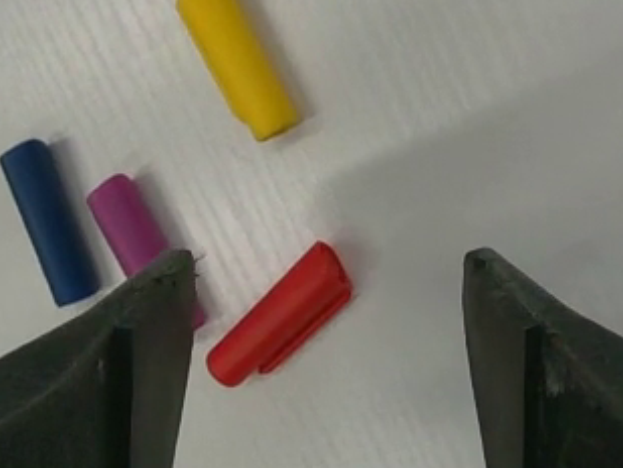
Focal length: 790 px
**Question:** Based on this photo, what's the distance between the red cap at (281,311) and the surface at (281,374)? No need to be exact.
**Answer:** 2 cm

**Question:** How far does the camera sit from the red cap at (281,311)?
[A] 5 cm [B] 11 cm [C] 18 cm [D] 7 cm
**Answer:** [C] 18 cm

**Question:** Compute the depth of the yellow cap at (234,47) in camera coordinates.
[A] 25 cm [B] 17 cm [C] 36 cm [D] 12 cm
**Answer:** [B] 17 cm

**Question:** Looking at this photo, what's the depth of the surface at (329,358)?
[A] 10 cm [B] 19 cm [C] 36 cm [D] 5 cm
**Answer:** [B] 19 cm

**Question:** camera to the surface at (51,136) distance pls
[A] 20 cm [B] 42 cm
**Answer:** [A] 20 cm

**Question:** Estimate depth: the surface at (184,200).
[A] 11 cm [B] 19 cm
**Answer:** [B] 19 cm

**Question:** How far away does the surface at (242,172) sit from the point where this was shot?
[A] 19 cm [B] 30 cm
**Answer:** [A] 19 cm

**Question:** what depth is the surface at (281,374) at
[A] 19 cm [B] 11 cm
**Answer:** [A] 19 cm

